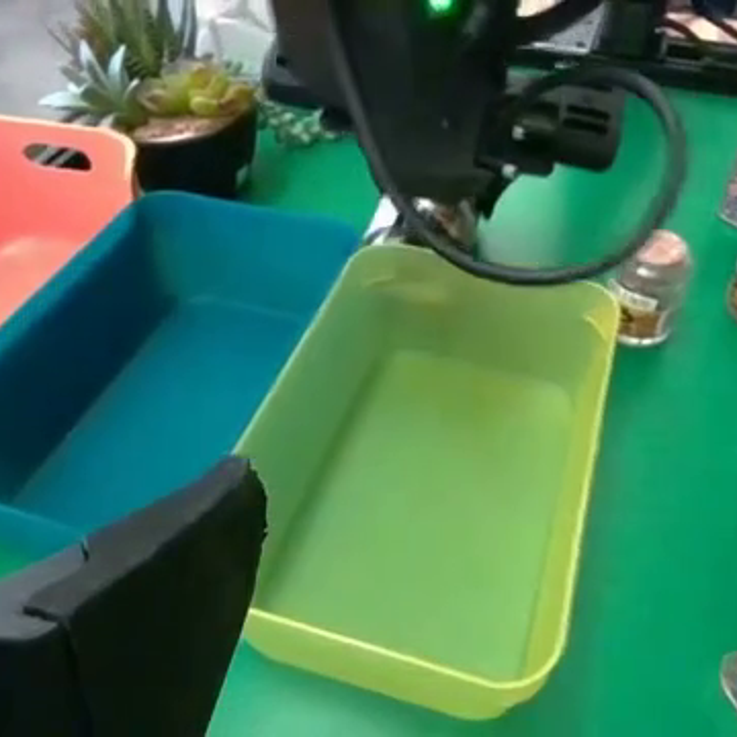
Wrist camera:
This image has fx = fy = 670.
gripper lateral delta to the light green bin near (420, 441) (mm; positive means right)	-23
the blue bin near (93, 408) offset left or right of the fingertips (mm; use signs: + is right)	-190
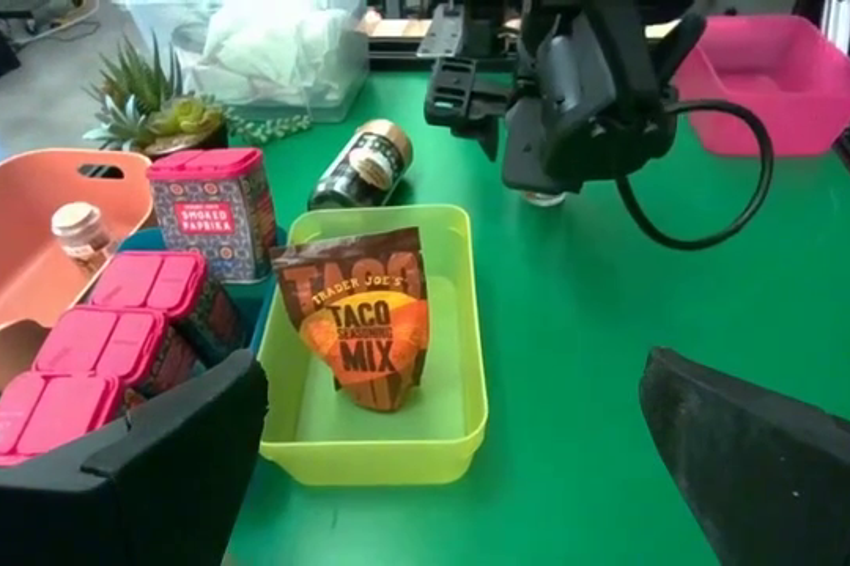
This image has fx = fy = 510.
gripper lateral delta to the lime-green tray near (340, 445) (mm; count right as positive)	-43
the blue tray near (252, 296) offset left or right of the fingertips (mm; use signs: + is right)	-115
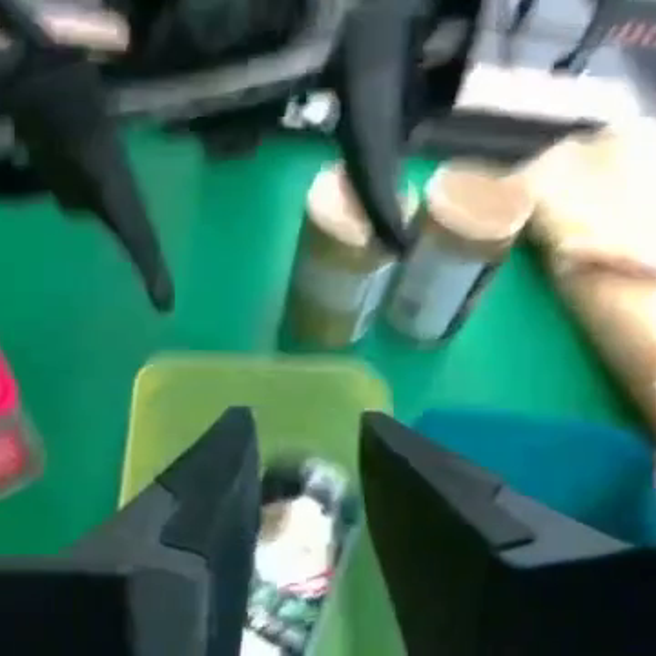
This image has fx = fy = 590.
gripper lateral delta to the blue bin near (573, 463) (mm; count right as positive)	167
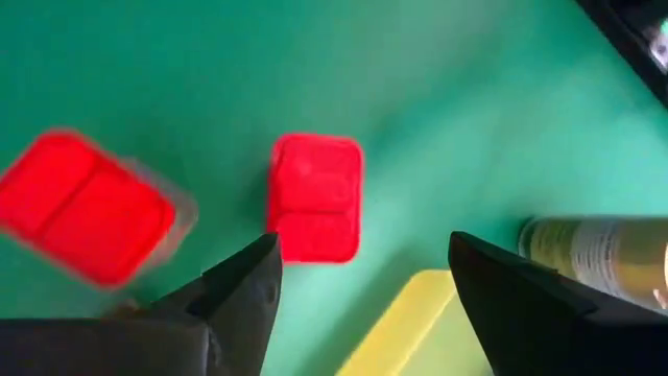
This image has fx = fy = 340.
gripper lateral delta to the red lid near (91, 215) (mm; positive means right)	-122
